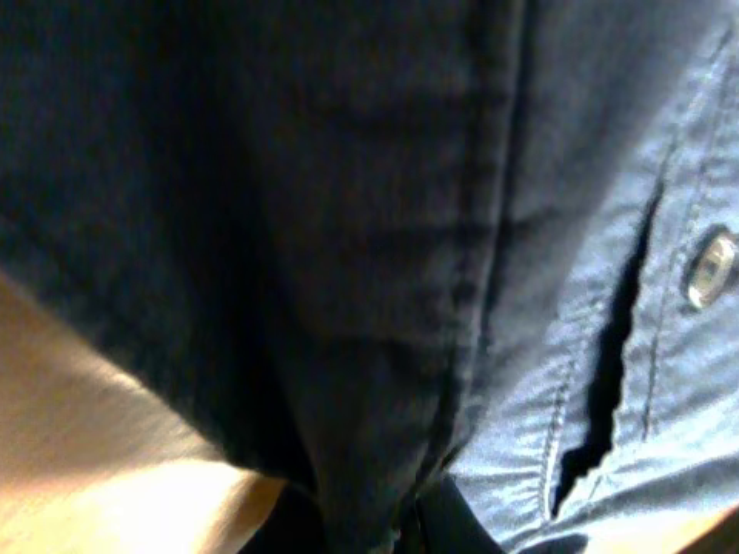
point (57, 503) camera depth - 0.073 m
point (176, 473) depth value - 0.081 m
depth at point (139, 499) - 0.080 m
